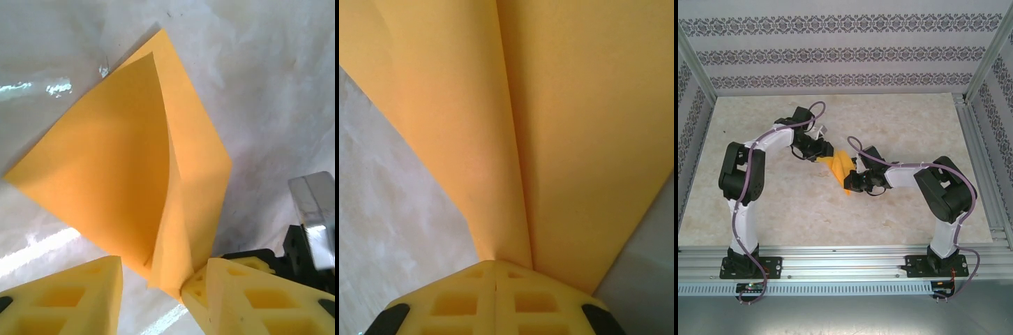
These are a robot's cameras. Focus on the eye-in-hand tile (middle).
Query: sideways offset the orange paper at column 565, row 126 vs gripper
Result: 1.6 cm to the right, more or less.
